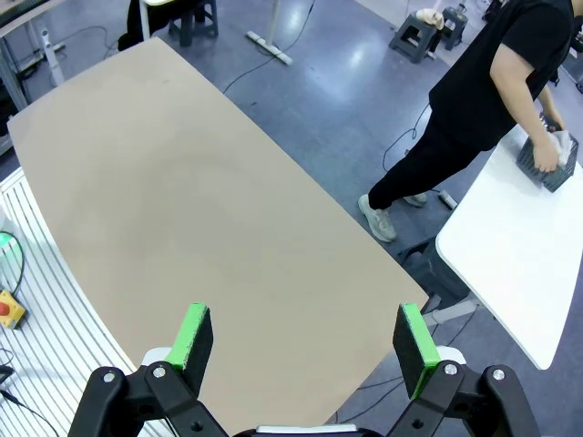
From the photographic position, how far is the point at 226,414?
1.859 feet

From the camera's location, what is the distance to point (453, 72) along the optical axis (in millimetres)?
996

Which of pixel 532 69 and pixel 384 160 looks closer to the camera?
pixel 532 69

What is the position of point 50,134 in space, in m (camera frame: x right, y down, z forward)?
(-0.687, -0.260, 0.731)

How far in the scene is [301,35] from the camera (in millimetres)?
2558

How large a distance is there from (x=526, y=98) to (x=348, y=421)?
1.546 meters

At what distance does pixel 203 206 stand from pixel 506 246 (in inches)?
35.20

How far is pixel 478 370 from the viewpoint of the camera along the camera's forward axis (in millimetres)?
1611

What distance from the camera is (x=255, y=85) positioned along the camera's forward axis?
2.165 m

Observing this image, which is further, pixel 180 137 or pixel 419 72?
pixel 419 72

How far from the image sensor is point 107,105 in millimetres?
804

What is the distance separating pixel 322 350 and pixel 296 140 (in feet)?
5.157

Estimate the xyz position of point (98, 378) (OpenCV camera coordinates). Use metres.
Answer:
(-0.067, 0.052, 0.091)

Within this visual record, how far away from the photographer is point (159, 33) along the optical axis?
2277 mm

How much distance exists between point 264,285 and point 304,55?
2.302 meters

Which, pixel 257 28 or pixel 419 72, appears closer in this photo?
pixel 257 28

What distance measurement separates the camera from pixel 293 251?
739 millimetres
